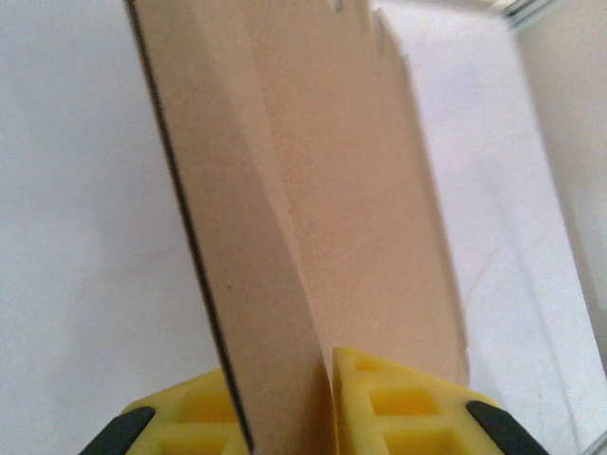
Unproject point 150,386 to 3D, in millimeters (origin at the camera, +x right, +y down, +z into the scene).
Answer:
(-126, 131, 304)

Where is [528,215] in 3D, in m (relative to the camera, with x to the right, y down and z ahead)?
(0.355, -0.018, 0.584)

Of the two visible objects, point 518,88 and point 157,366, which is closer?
point 157,366

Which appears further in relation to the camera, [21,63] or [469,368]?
[469,368]

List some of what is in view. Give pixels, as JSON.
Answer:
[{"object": "brown sheet", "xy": [313, 190]}]

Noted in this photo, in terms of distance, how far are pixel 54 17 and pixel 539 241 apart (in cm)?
67.6

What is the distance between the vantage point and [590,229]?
2.142 ft

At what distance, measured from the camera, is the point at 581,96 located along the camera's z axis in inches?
24.87

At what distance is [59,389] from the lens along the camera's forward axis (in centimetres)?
27.6

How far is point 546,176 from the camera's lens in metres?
0.63

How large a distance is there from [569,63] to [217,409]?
80.6 centimetres

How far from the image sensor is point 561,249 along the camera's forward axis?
0.61 m

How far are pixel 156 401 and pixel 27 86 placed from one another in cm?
33.5

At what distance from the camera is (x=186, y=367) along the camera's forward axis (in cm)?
31.9

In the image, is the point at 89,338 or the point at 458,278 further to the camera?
the point at 458,278

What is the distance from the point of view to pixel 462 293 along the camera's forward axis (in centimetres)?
48.7

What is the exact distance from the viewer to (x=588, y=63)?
2.026 ft

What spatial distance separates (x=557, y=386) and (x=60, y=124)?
2.321 ft
